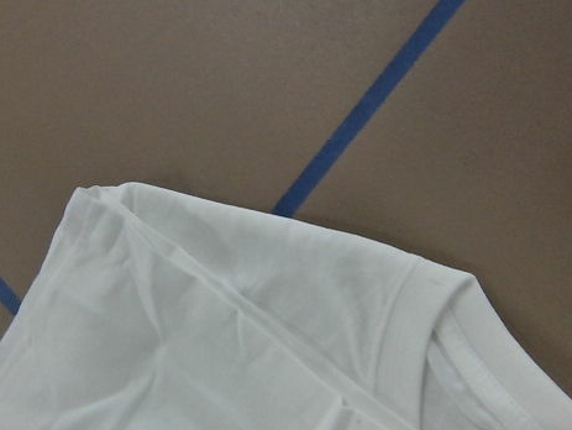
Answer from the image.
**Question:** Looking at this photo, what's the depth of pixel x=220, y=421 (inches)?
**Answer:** Approximately 10.8 inches

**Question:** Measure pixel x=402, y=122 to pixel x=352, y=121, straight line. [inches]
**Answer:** Approximately 0.9 inches

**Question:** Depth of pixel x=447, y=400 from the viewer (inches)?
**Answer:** Approximately 9.8 inches

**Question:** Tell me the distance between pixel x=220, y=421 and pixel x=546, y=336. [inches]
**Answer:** Approximately 6.0 inches

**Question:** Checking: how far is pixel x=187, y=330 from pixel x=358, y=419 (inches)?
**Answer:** Approximately 3.6 inches

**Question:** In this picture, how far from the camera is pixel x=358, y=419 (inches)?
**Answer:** Approximately 10.1 inches

